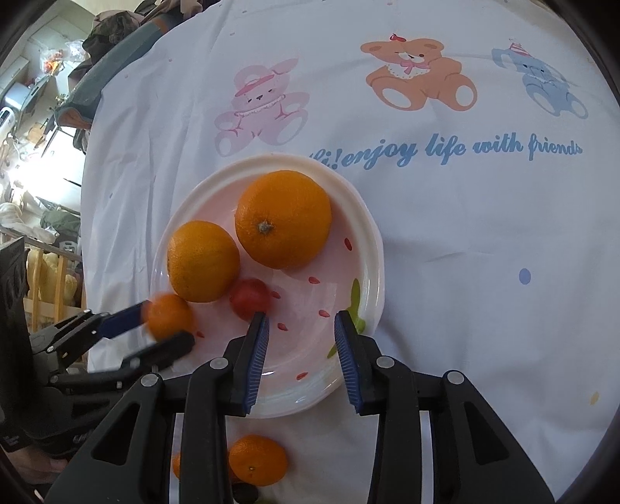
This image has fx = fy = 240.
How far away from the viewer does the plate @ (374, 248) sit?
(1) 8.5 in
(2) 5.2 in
2

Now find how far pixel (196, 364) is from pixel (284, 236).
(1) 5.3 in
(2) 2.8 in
1

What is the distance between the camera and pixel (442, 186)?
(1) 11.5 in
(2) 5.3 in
2

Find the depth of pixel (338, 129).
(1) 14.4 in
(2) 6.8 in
2

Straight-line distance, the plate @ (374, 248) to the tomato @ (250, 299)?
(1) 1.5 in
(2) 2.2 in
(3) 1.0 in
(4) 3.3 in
4

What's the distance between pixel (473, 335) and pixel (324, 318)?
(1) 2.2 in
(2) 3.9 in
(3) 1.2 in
2

